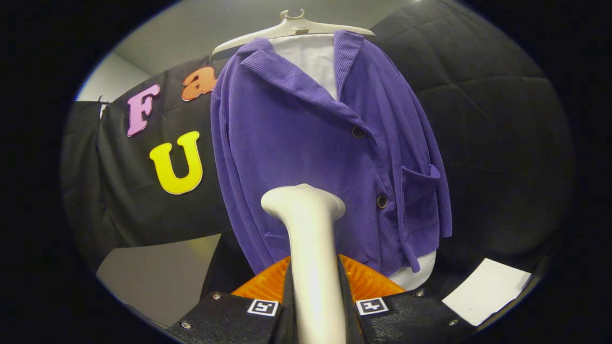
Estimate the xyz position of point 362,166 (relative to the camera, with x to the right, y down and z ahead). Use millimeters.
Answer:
(85, -10, 256)

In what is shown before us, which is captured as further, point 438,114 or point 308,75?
point 438,114

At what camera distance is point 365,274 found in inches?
3.67

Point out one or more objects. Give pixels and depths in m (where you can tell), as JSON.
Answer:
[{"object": "panel without snagging buttons", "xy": [359, 131], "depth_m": 0.250}, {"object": "hanger", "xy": [295, 28]}, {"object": "pocket", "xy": [418, 195], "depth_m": 0.252}, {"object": "steamer", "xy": [311, 260], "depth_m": 0.108}]

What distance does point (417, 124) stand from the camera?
27.0 centimetres

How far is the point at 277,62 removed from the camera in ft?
0.75

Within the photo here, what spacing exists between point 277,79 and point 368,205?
25.3 cm

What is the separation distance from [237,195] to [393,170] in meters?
0.24

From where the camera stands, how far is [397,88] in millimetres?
261

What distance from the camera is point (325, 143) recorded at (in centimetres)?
25.7

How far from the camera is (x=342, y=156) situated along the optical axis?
0.850ft

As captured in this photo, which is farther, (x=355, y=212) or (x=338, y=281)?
(x=355, y=212)

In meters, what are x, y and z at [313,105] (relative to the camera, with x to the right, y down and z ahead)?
(0.010, -0.112, 0.243)

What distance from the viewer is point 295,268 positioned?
0.351 ft

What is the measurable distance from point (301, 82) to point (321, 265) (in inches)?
10.17

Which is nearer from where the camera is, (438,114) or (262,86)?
(262,86)

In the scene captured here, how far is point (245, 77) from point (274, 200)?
23.0 cm

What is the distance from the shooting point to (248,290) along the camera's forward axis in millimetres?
78
